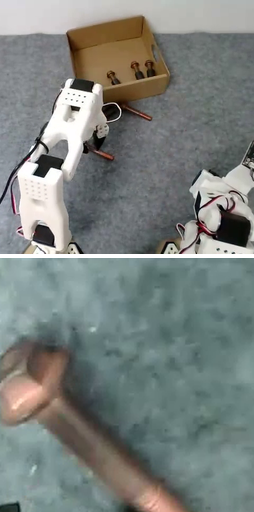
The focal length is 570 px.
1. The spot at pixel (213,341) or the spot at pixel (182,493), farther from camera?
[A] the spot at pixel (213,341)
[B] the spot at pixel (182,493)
B
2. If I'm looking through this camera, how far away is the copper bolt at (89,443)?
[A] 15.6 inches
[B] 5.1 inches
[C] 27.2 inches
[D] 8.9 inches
B
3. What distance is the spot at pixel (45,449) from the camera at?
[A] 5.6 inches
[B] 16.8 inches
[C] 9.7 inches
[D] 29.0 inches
A
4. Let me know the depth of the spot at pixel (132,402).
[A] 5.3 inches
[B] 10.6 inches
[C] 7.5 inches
A
